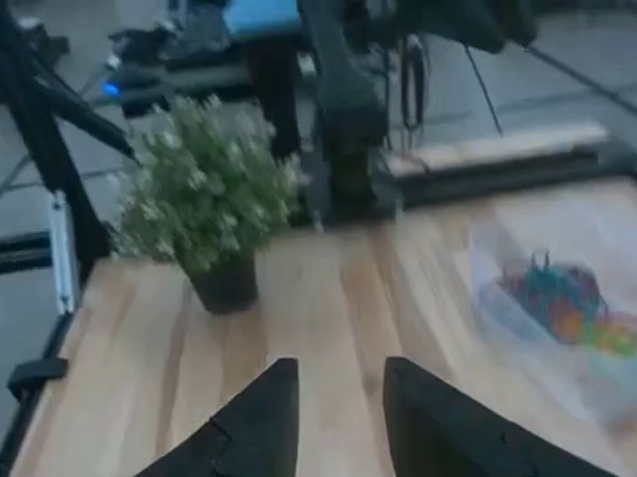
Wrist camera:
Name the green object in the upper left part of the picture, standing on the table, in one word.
Plant
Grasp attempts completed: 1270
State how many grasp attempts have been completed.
1270 grasp attempts
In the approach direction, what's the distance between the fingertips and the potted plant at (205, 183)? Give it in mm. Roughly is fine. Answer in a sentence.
Along where the gripper points, the separation between its tips and the potted plant at (205, 183) is 348 mm.
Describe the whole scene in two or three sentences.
A blurry view shows a light wooden tabletop with a leafy potted plant on the left and a clear plastic bag or container of colorful items on the right. Two dark gripper fingers reach in from the bottom edge. Behind the table are dark frames and equipment over a grey floor.
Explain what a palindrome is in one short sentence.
A palindrome is a word or phrase that reads the same forwards and backwards.
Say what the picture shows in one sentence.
The picture shows a robot gripper's dark fingers over a wooden table that holds a potted plant and a see-through package of colorful items.
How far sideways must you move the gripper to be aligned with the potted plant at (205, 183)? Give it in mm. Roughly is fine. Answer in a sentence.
The lateral move that lines the hand up with the potted plant at (205, 183) is 87 mm to the left.
